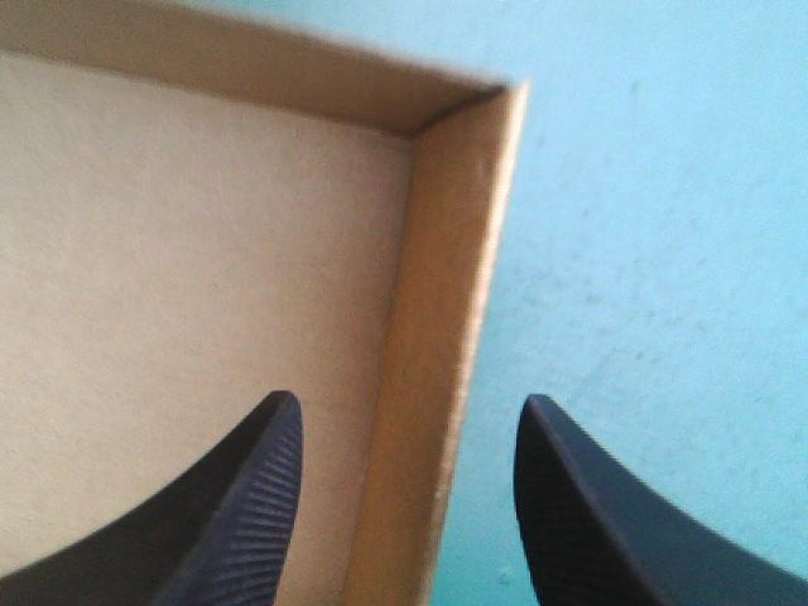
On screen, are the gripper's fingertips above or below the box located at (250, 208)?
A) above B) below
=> B
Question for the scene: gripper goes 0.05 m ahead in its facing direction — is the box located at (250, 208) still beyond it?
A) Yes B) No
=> A
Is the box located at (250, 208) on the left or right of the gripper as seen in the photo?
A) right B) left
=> B
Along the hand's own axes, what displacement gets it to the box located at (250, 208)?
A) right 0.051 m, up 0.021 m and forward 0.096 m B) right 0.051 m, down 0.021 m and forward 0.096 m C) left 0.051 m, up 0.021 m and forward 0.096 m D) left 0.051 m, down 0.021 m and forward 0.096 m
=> C
